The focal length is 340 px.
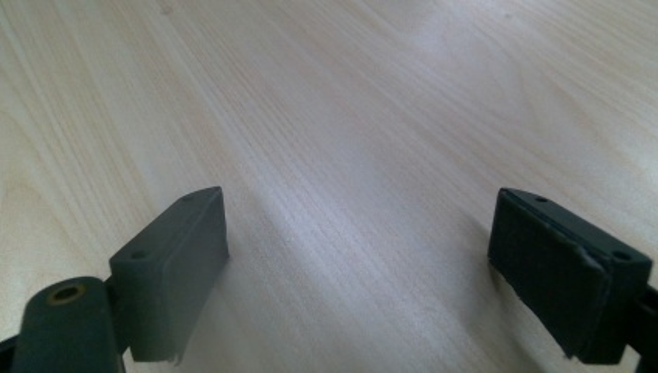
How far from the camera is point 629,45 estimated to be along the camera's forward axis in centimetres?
14.8

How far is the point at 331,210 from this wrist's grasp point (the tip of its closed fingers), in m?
0.008

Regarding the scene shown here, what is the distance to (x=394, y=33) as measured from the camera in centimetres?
15.2

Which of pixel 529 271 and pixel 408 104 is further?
pixel 408 104

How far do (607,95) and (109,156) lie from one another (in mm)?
193

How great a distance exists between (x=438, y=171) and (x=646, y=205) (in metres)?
0.069

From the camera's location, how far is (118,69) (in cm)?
14.2

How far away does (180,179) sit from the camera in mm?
116

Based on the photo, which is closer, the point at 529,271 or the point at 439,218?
the point at 529,271

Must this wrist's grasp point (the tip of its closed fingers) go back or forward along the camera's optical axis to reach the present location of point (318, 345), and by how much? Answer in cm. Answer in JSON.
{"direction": "back", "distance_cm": 2.1}

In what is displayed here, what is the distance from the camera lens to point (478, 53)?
0.146 m

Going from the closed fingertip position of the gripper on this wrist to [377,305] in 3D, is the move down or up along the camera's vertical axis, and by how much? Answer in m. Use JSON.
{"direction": "down", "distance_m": 0.028}

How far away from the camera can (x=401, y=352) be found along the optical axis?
0.091 meters

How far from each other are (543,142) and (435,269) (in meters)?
0.067

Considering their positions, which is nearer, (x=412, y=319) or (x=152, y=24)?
(x=412, y=319)

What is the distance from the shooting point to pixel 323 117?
0.129 meters

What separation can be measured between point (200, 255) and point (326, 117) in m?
0.074

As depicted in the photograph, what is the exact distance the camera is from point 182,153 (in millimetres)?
121

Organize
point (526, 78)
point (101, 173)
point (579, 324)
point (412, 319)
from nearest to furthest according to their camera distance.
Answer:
point (579, 324)
point (412, 319)
point (101, 173)
point (526, 78)

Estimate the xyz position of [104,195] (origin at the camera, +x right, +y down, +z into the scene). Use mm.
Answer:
(-75, 3, 113)

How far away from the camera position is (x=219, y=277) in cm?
9.9

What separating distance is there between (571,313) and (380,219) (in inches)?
2.18

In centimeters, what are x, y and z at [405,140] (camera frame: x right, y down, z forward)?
(2.8, -1.7, 12.4)

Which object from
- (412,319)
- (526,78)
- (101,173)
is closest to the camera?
(412,319)

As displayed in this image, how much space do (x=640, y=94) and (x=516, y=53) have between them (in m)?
0.049

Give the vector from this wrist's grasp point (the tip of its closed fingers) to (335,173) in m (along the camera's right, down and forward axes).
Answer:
(-0.006, -0.011, 0.005)

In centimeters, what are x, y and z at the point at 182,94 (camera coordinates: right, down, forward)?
(-5.9, -3.7, 13.5)
